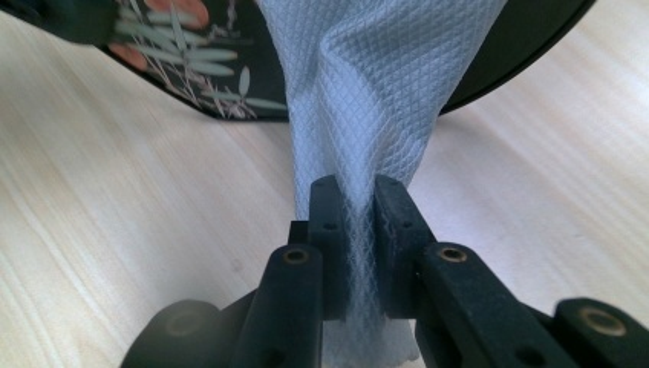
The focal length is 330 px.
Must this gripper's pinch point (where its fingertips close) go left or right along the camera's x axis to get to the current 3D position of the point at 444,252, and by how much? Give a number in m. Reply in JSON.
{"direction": "right", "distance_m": 0.016}

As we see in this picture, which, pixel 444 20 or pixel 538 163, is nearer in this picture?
pixel 444 20

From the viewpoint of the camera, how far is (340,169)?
0.10 meters

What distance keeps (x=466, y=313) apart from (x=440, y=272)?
0.035 ft

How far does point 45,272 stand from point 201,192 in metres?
0.09

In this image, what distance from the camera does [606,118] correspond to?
168 mm

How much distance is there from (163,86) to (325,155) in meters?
0.10

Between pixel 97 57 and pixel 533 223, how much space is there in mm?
255

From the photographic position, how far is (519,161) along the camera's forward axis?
0.17 m

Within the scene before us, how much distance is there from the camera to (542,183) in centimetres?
16.3

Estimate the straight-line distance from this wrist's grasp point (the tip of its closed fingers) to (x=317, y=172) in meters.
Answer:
0.02

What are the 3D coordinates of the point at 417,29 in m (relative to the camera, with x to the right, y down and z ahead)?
(0.026, -0.042, 0.092)

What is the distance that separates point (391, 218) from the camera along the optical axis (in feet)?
0.27

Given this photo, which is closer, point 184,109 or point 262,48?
point 262,48

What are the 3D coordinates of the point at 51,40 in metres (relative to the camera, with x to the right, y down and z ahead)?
(-0.165, -0.086, 0.200)

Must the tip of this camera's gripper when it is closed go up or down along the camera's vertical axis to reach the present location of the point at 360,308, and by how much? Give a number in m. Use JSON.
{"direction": "down", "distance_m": 0.028}

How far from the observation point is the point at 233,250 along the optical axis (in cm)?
16.4

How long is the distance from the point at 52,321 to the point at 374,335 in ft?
0.54

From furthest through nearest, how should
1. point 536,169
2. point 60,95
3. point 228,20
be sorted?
point 60,95, point 536,169, point 228,20

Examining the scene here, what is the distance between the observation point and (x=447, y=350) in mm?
64

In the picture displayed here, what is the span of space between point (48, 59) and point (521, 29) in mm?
246

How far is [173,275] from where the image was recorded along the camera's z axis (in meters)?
0.16

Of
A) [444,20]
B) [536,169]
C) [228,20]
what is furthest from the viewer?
[536,169]

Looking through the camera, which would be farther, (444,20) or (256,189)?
(256,189)

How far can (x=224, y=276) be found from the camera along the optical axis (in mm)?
162

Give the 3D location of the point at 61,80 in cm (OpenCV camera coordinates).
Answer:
(-15.3, -6.0, 19.3)

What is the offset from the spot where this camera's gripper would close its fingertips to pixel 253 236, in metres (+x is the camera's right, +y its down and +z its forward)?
(-0.044, 0.020, 0.053)
